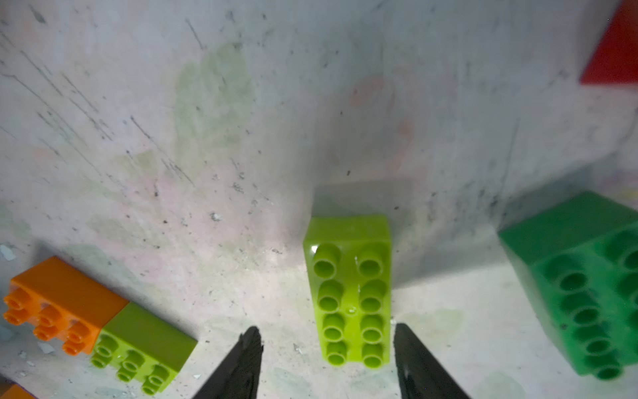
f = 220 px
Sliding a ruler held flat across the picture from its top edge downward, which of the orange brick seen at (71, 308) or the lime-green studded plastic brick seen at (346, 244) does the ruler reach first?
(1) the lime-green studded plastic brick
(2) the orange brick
1
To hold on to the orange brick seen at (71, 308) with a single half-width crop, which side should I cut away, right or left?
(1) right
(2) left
1
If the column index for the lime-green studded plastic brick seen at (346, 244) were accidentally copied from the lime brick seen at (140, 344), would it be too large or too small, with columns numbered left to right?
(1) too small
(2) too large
1
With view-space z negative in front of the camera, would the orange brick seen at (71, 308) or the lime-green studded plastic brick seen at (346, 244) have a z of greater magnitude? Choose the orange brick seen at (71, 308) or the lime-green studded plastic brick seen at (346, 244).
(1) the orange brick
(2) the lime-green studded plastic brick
1
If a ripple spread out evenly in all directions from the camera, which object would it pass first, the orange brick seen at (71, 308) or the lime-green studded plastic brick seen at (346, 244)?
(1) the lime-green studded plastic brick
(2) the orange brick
1
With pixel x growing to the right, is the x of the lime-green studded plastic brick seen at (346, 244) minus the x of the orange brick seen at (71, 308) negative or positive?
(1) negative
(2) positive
2
